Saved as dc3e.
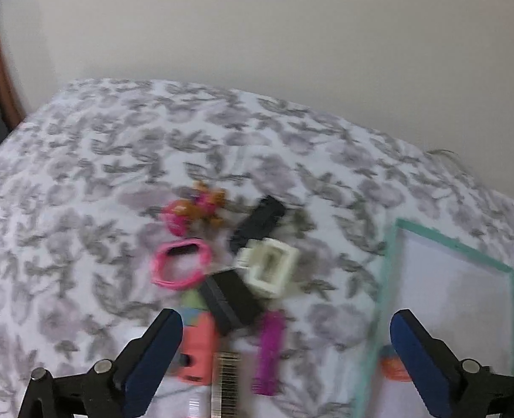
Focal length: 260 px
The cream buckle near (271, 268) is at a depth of 242mm.
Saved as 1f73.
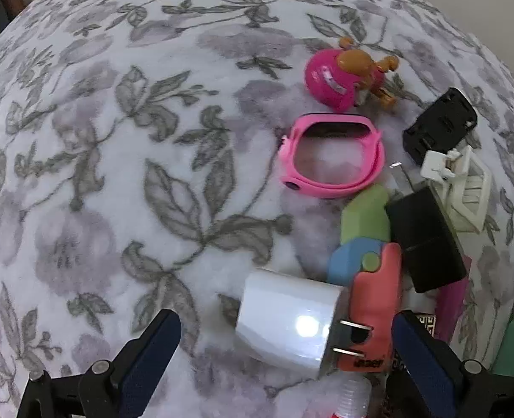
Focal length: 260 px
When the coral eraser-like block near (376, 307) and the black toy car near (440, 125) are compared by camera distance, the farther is the black toy car.
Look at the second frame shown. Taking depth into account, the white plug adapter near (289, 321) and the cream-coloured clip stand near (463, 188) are 129mm apart.
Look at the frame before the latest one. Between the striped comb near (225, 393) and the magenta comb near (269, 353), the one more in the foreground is the striped comb.
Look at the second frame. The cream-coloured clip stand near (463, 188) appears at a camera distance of 121mm.
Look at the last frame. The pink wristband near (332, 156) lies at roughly 152mm from the camera.
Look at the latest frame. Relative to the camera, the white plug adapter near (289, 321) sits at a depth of 98mm.
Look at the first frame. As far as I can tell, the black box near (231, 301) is 204mm from the camera.
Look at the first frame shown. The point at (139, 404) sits 62mm from the camera.
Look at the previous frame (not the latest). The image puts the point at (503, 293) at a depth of 238mm.
